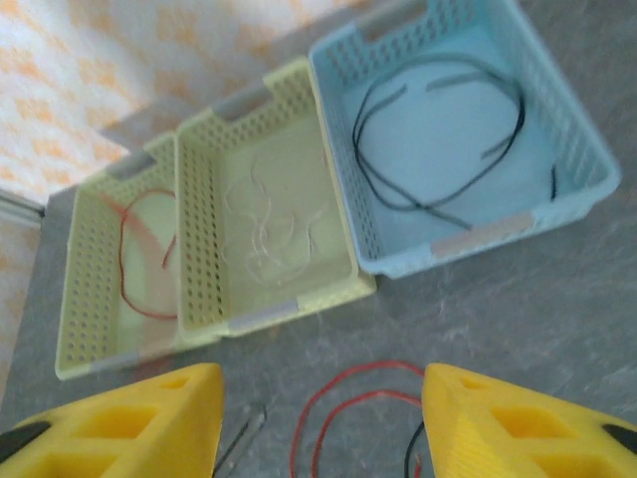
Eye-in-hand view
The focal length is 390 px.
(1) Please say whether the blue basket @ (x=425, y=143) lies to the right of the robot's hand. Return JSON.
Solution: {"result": true}
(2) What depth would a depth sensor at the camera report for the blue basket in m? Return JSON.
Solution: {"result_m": 0.445}
